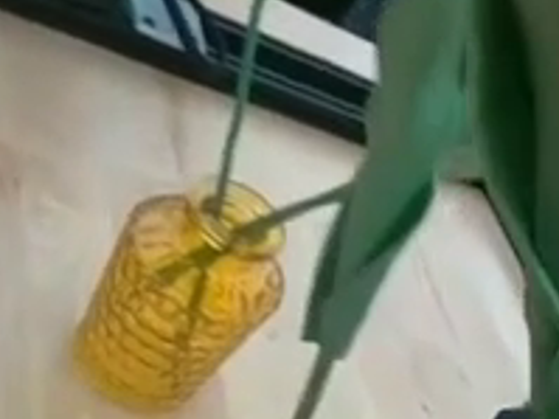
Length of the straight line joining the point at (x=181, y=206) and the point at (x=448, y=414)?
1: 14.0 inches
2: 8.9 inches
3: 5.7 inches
2: 8.9 inches
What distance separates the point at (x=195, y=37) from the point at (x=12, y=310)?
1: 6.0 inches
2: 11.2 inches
2: 11.2 inches
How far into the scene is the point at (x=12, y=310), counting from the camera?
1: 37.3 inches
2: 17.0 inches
2: 17.0 inches
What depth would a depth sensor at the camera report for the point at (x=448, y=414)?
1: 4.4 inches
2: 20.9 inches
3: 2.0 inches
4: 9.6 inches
2: 20.9 inches
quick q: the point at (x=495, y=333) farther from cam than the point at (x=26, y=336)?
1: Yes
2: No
1: Yes
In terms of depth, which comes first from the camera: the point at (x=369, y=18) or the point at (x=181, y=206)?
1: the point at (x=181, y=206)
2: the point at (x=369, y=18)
1: the point at (x=181, y=206)
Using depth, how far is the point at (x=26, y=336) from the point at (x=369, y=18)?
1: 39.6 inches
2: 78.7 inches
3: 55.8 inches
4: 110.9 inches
2: 78.7 inches
